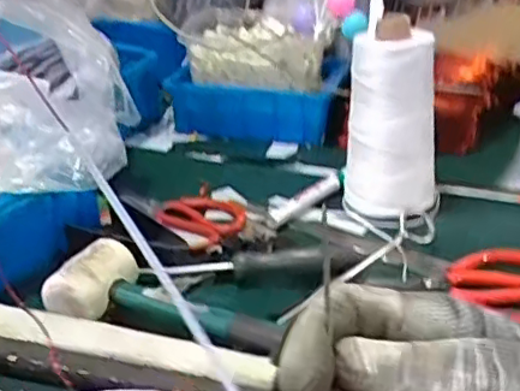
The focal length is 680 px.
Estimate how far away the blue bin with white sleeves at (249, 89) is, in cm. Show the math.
Edges: (164, 85), (343, 105)
Actual size ≈ 21.1 cm
Apparent size = √((343 - 164)² + (105 - 85)²) = 180 px
Depth = focal length · actual size / apparent size = 680 · 21.1 / 180 = 79.7 cm
